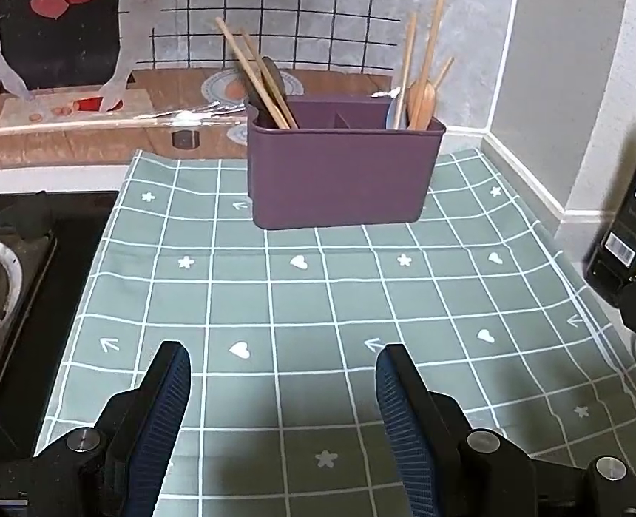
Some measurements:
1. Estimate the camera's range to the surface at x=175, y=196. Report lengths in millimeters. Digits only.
467
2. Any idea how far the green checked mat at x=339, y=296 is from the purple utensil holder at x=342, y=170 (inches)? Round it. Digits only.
5
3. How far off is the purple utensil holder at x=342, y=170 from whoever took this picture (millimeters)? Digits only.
417
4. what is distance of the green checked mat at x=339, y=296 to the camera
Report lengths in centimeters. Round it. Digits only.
38
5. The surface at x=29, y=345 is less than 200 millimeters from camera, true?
No
